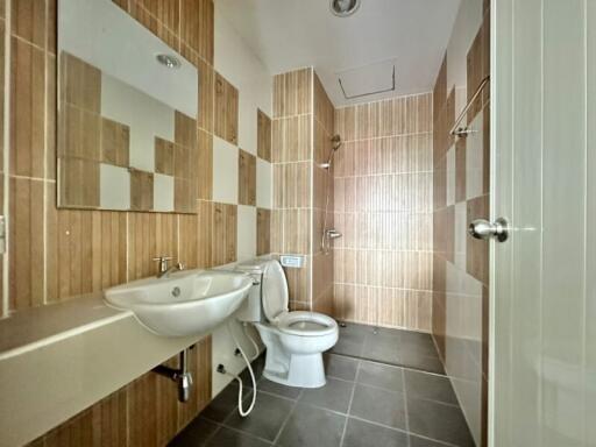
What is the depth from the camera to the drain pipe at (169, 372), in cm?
95.7
